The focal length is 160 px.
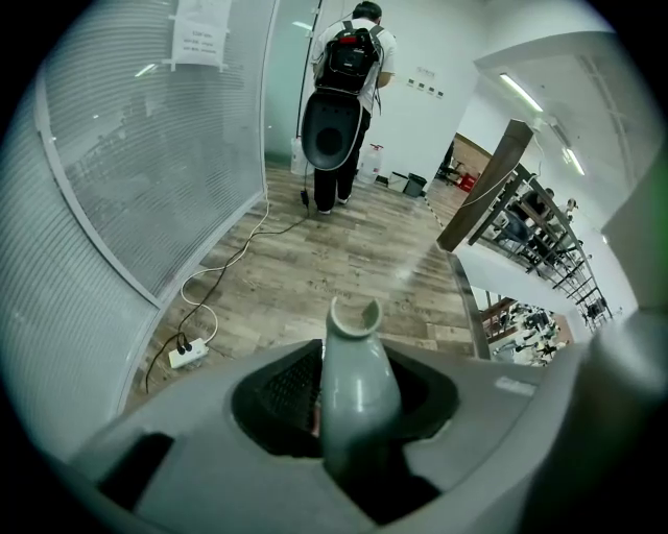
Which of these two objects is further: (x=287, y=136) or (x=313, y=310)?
(x=287, y=136)

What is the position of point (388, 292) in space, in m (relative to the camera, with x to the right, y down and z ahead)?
(0.332, 0.183, 1.005)

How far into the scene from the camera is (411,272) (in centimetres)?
116.3

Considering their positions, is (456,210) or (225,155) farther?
(456,210)

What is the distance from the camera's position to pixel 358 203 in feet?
5.625

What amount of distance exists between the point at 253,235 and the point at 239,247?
15.4 cm

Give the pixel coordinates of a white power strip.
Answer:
(188, 355)

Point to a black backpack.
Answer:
(350,63)

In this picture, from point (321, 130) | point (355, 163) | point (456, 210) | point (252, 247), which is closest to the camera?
point (321, 130)

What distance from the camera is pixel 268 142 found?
191.7 centimetres

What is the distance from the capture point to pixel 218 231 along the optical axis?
1.017 m

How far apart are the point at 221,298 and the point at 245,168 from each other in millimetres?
1051

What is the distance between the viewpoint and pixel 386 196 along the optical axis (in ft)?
6.662

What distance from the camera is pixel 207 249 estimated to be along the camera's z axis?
3.010 ft

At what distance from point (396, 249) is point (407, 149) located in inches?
69.88

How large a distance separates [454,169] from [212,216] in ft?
18.836

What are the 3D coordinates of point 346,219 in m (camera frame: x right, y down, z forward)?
(0.070, -0.431, 1.453)

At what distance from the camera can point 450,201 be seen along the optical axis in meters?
2.743

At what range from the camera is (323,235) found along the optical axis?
1248 millimetres
